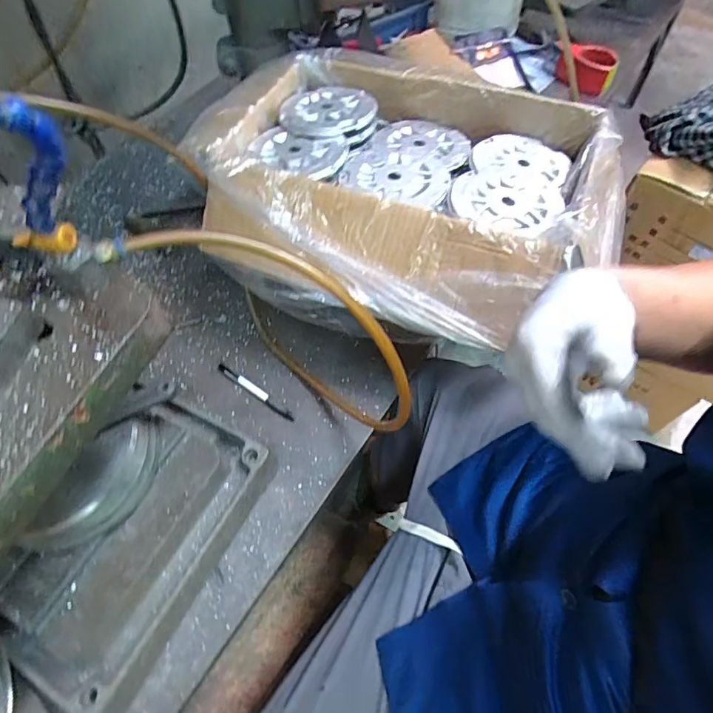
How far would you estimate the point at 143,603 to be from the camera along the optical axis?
1.562 feet

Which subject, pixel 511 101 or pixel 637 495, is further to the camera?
pixel 511 101

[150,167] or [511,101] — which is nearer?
[511,101]

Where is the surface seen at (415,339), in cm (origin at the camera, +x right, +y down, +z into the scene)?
(7.2, -2.1, 56.8)

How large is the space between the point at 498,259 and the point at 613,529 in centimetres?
28.3

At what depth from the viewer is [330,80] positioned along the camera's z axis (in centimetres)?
68.3

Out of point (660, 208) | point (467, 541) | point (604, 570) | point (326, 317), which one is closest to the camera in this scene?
point (604, 570)

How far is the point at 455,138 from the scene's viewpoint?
2.118 feet

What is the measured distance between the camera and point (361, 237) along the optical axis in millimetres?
529

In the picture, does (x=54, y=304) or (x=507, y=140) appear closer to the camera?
(x=54, y=304)

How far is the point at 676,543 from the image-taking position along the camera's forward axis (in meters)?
0.252

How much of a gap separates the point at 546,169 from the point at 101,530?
66.6 centimetres

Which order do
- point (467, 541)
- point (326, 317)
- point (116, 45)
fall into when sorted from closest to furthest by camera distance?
point (467, 541)
point (326, 317)
point (116, 45)

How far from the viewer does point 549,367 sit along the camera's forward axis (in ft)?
0.910

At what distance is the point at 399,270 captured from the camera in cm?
52.0

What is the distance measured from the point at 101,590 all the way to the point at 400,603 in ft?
1.002

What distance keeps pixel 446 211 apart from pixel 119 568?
0.509 meters

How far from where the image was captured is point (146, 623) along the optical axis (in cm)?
46.8

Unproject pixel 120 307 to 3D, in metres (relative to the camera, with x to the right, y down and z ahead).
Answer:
(-0.170, -0.035, 0.334)

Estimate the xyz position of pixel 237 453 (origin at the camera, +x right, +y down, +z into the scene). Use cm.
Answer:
(-14.8, 12.0, 57.4)

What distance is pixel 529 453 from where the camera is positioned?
49.1 cm

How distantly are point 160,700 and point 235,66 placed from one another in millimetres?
890

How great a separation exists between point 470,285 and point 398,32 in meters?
0.848
